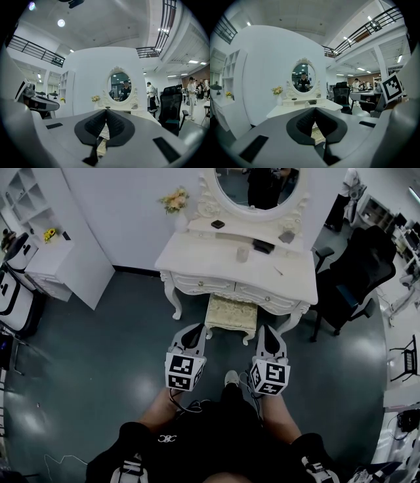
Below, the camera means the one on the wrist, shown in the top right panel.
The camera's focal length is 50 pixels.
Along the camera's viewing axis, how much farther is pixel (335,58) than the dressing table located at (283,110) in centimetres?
Something like 248.1 centimeters.
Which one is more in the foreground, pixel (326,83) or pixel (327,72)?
Pixel (326,83) is closer.
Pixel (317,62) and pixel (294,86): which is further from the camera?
That would be pixel (317,62).
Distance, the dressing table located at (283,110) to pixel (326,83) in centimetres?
Looks like 93.5 centimeters.
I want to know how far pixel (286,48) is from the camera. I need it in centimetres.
I'd estimate 82.6 centimeters.
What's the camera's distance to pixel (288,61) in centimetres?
Roughly 83.6 centimeters from the viewpoint.
